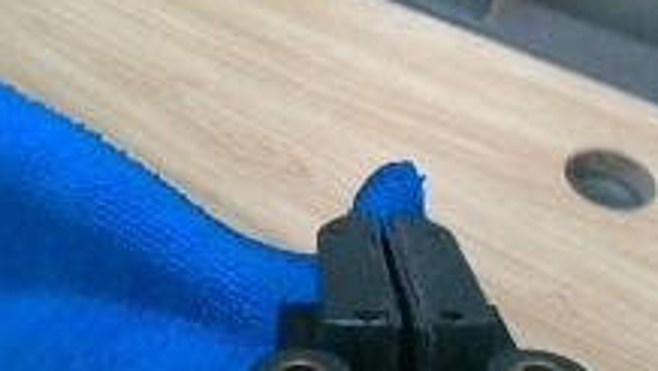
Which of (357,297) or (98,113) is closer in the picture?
(357,297)

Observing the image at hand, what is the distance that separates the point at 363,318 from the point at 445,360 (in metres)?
0.011

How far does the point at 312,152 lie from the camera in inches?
14.92

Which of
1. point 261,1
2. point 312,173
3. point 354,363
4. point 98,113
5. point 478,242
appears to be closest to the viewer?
point 354,363

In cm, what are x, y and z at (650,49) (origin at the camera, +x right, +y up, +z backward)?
(74.6, 31.4, -154.7)

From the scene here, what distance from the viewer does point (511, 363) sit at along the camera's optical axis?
69 millimetres

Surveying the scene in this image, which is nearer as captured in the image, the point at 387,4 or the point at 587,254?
the point at 587,254

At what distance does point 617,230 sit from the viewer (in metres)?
0.341

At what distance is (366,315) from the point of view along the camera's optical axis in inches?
3.05

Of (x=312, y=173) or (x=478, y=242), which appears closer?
(x=478, y=242)

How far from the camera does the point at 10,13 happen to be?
48.0 cm

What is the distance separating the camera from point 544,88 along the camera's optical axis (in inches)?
16.90

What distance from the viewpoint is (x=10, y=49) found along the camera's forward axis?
0.448 metres

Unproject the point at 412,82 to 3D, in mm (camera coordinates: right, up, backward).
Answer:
(54, 66, -431)

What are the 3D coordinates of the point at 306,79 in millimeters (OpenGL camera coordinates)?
(-15, 68, -430)

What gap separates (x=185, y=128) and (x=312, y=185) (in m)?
0.089

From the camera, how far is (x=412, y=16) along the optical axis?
491 mm

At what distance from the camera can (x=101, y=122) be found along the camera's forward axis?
15.56 inches

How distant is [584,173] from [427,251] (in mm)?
310

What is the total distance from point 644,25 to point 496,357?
5.789 feet

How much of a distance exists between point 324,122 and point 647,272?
0.195 m

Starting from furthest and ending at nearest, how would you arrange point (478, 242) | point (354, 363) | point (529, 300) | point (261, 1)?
1. point (261, 1)
2. point (478, 242)
3. point (529, 300)
4. point (354, 363)

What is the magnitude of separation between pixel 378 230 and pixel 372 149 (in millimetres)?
279
